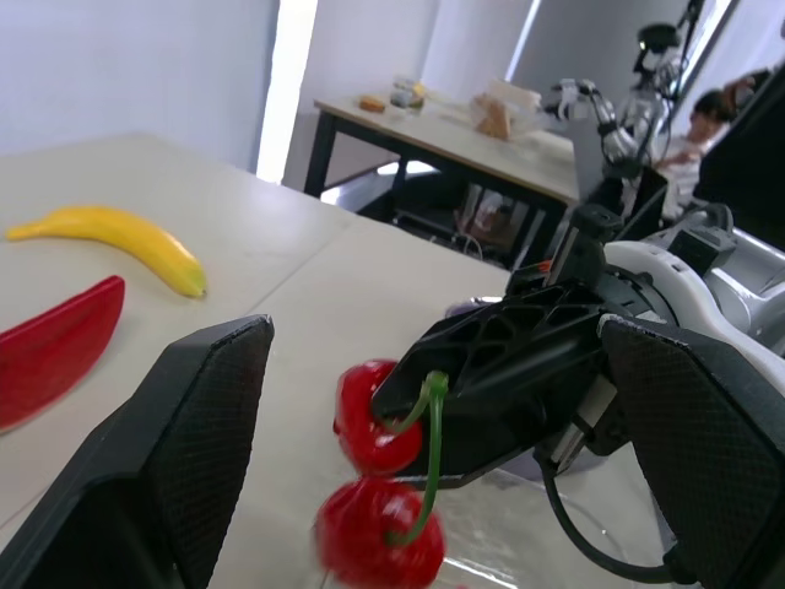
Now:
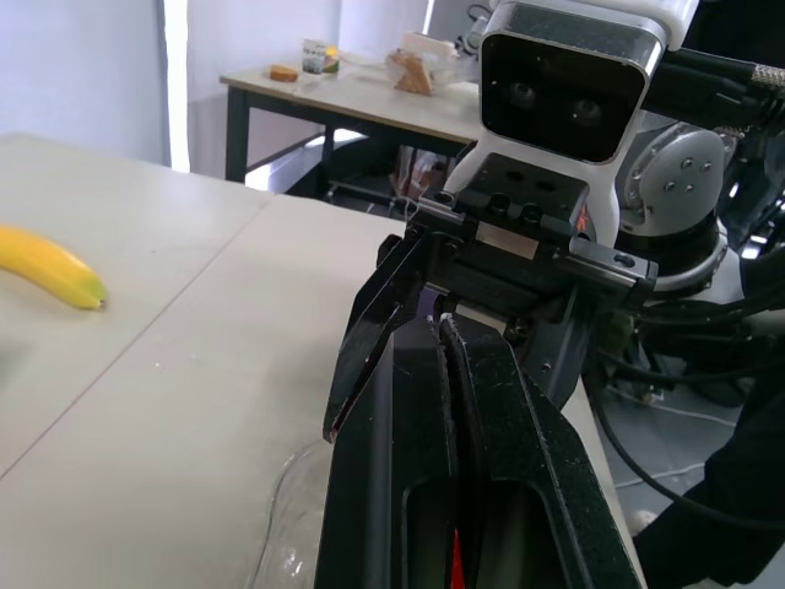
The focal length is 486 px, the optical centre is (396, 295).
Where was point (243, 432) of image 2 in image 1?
[316, 431]
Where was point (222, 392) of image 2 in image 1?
[300, 391]
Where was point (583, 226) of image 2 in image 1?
moved
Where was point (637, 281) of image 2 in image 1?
moved
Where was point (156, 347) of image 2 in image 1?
hidden
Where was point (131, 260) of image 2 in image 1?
[228, 259]
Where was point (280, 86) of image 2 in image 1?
[368, 115]
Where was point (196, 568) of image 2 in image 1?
[269, 545]
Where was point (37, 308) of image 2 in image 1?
[147, 289]
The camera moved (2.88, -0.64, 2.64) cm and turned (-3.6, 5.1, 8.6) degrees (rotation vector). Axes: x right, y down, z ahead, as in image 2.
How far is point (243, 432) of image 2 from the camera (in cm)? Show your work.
Match in image 1: (316, 431)
Lens distortion: small
Without the rotation = (316, 431) rotated by (3.6, -5.1, -8.6) degrees = (292, 414)
Disparity in x = 292 - 243 = 49 px
Pixels from centre = 292 - 396 = -104 px
Depth = (focal length × move right - pixels from centre × move ahead) / disparity = (486 × 2.88 - (-104) × 2.64) / 49 = (1399.68 - (-274.56)) / 49 = 1674.24 / 49 = 34.2 cm
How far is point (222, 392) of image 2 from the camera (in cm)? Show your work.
Match in image 1: (300, 391)
Lens distortion: small
Without the rotation = (300, 391) rotated by (3.6, -5.1, -8.6) degrees = (269, 378)
Disparity in x = 269 - 222 = 47 px
Pixels from centre = 269 - 396 = -127 px
Depth = (focal length × move right - pixels from centre × move ahead) / disparity = (486 × 2.88 - (-127) × 2.64) / 47 = (1399.68 - (-335.28)) / 47 = 1734.96 / 47 = 36.9 cm
